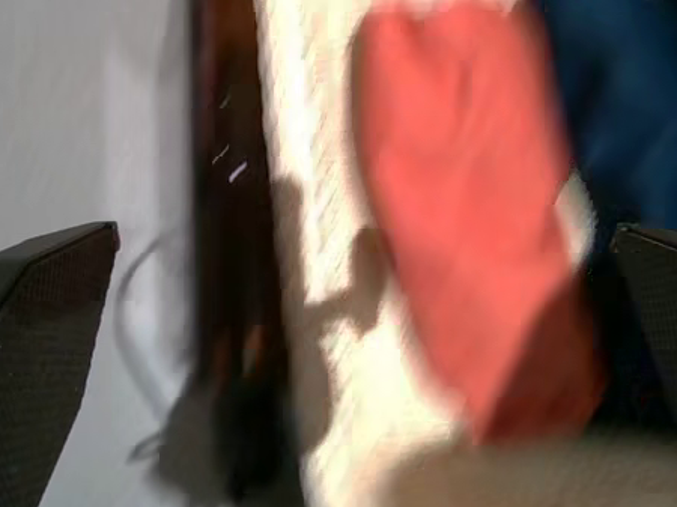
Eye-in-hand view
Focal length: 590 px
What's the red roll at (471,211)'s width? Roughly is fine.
I'd put it at 9 cm.
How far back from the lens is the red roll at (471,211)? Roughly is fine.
29 cm, roughly.
